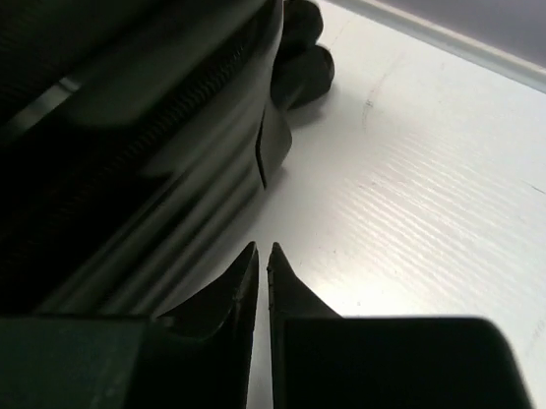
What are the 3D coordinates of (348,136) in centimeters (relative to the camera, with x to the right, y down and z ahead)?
(4.4, -4.0, 22.6)

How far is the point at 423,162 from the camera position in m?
0.21

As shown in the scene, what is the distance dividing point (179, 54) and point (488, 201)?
0.17 metres

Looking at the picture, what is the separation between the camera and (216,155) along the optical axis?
136 mm

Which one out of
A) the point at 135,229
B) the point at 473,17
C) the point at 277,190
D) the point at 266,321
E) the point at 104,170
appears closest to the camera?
the point at 104,170

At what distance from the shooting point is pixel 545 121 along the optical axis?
216 mm

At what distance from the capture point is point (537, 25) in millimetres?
235

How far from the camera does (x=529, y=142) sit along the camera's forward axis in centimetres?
21.1

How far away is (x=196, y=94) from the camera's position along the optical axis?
109 mm

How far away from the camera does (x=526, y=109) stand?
22.1 cm

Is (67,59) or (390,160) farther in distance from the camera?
(390,160)

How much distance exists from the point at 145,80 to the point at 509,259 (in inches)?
7.10

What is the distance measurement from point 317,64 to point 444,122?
3.21 inches

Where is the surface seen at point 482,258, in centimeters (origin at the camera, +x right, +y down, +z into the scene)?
(10.2, 2.6, 18.5)

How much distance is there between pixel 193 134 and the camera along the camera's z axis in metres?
0.12

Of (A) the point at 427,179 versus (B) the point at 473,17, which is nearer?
(A) the point at 427,179

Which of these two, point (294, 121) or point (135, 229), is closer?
point (135, 229)

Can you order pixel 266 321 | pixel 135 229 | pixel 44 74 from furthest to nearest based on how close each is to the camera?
pixel 266 321 → pixel 135 229 → pixel 44 74

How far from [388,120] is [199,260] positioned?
0.14 meters

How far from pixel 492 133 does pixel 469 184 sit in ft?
0.12

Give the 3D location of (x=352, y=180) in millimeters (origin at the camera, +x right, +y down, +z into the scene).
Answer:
(44, -13, 212)

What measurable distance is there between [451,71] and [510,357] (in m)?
0.25

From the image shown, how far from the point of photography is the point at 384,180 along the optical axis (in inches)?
8.27
